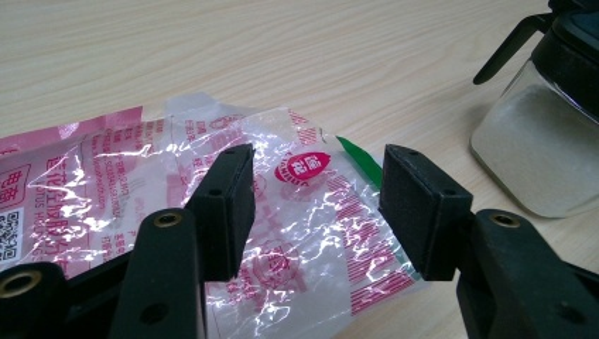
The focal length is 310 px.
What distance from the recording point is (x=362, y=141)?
20.6 centimetres

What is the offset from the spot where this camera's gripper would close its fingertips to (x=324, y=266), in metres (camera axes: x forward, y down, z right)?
(0.016, 0.038, 0.000)

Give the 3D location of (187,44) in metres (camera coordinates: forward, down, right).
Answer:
(0.258, -0.106, -0.095)

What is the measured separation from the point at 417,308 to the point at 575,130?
0.11 m

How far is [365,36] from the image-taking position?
0.29 m

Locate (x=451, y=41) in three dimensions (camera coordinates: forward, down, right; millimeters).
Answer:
(294, -124, 147)

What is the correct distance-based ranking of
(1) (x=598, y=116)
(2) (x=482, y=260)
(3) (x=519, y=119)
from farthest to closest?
(3) (x=519, y=119), (1) (x=598, y=116), (2) (x=482, y=260)

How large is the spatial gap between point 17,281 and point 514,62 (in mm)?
357

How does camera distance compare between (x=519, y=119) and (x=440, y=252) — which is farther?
(x=519, y=119)

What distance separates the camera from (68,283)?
0.06 m

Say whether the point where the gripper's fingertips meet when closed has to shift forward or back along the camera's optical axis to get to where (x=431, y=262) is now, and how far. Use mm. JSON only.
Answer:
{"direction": "back", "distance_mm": 31}

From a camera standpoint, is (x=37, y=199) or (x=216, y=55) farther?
(x=216, y=55)

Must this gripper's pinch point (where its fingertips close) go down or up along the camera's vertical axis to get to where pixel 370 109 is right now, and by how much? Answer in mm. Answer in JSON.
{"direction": "up", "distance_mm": 46}

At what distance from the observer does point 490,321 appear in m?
0.06

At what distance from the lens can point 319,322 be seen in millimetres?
110

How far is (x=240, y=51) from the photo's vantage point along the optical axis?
25.8 cm

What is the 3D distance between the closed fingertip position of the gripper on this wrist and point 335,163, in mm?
50

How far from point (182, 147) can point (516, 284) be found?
148 millimetres

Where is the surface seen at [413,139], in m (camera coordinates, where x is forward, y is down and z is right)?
(0.211, -0.021, 0.078)

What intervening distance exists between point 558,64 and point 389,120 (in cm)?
9.8

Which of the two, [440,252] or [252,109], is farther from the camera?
[252,109]

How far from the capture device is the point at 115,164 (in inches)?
5.98

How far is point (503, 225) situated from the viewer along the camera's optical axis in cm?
7.0

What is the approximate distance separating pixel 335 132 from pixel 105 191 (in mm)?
138

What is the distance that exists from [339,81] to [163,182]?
0.16m

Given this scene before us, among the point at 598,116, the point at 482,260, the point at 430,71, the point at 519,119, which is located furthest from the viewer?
the point at 430,71

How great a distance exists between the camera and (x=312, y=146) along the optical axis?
0.557 feet
